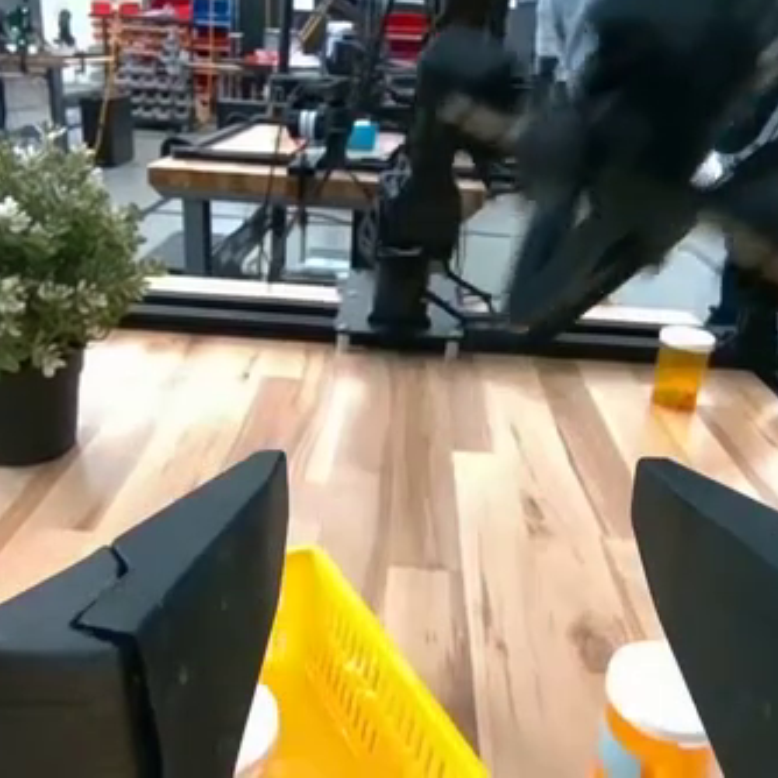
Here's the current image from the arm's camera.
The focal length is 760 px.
Suppose the right side of the image were blacked out. Would the white cap @ 648,697 be hidden? yes
Would it be wrong to say the white cap @ 648,697 is in the right half of the picture? no
